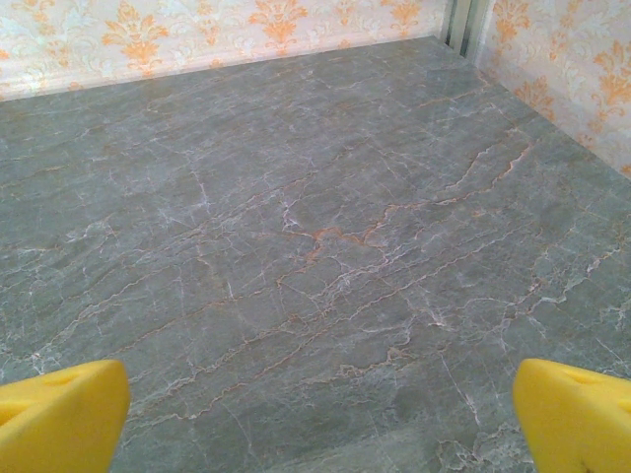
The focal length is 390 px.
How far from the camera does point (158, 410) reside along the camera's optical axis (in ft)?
0.530

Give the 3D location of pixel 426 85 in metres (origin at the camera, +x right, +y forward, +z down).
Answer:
(0.099, 0.355, -0.137)

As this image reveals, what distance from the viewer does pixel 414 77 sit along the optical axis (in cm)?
36.7

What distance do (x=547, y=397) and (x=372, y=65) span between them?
1.211ft

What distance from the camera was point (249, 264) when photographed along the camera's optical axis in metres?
0.214

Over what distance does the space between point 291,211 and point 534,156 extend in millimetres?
180

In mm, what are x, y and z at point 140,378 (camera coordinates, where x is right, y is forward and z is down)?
(-80, 171, 65)

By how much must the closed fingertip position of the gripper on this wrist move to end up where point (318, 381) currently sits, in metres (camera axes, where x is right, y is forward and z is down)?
(-0.001, 0.074, 0.030)

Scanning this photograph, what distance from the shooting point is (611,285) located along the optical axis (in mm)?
196

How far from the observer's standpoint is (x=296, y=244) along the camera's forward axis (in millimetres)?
223

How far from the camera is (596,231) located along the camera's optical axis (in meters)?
0.222

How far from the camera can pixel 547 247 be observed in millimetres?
215

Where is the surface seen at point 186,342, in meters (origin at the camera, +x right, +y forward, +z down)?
(-0.063, 0.183, 0.052)

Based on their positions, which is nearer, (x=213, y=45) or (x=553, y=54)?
(x=553, y=54)

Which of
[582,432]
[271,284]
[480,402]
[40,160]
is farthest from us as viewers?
[40,160]

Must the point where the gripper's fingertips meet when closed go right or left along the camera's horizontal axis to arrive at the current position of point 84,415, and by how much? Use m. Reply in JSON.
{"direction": "left", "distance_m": 0.048}

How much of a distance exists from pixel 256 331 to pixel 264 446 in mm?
52

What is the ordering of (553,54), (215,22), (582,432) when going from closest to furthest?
(582,432)
(553,54)
(215,22)

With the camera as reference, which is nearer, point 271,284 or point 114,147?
point 271,284

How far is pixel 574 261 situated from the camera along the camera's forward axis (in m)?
0.208

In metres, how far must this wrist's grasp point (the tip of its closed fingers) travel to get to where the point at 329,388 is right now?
0.079

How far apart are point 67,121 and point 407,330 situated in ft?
1.096

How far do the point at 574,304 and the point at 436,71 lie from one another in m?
0.267

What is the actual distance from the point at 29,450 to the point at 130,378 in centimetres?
11.7

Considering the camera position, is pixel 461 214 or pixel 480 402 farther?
pixel 461 214

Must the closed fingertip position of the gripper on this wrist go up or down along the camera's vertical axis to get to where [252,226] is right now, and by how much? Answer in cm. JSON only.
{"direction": "up", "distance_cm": 4.0}

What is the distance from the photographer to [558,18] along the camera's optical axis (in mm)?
337
